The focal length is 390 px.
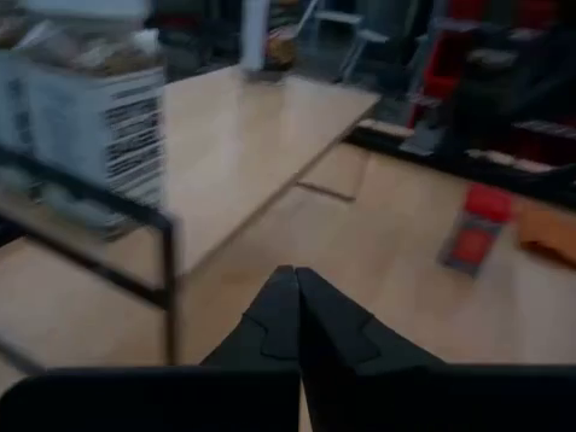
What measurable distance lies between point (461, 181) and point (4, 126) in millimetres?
626

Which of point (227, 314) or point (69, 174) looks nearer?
point (69, 174)

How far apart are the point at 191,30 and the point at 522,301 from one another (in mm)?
4452

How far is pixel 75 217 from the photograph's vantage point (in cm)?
17.3

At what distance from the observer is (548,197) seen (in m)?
0.62

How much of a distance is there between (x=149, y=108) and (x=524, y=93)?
32.0 cm

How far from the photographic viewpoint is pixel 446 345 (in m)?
0.34

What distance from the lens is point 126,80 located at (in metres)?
0.15

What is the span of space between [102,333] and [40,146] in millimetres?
186

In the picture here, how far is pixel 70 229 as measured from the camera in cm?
17.3

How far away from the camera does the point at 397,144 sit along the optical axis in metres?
0.71

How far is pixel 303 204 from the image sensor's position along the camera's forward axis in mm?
517

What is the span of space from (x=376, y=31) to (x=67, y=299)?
3309 millimetres

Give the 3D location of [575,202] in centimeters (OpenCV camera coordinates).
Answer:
(42.7, -2.0, 60.7)

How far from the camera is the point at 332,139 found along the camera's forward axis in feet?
1.07

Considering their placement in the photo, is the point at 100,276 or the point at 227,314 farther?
the point at 227,314

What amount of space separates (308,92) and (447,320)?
10.82 inches

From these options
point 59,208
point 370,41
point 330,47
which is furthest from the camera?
point 330,47

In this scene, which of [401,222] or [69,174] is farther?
[401,222]

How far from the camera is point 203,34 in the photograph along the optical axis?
4092 millimetres

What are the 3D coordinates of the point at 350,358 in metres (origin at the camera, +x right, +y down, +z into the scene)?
(0.010, 0.022, 0.061)

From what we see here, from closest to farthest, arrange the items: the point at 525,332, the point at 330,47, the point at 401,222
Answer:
the point at 525,332 → the point at 401,222 → the point at 330,47

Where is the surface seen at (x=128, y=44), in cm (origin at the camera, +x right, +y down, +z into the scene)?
(-6.2, -6.7, 14.8)
